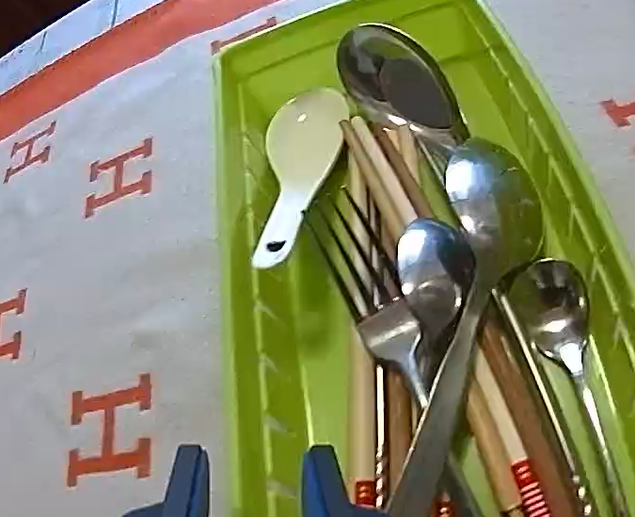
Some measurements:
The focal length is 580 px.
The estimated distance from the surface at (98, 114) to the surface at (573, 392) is 0.325 m.
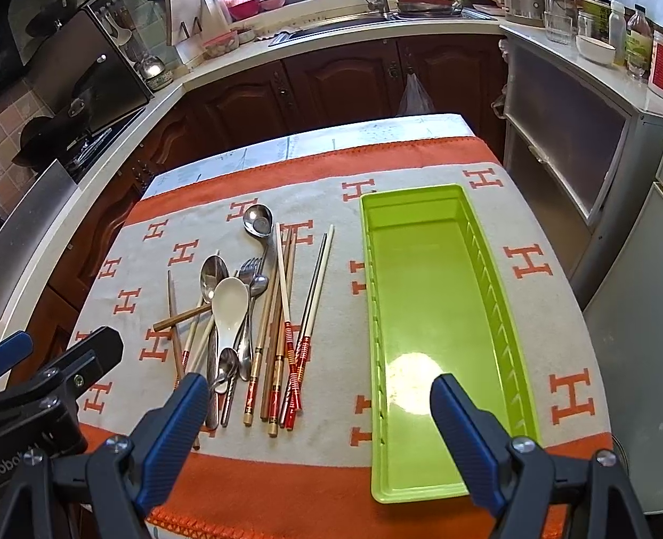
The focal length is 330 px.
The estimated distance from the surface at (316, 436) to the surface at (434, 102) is 1.079 m.
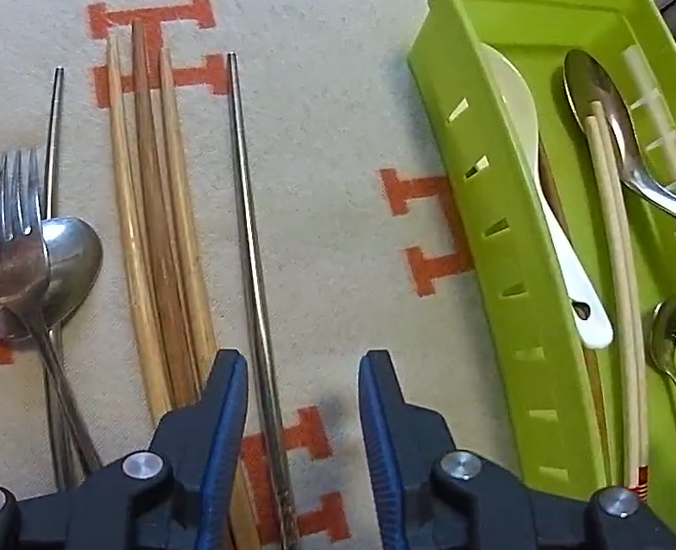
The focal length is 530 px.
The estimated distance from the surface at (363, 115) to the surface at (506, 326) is 0.087 m.
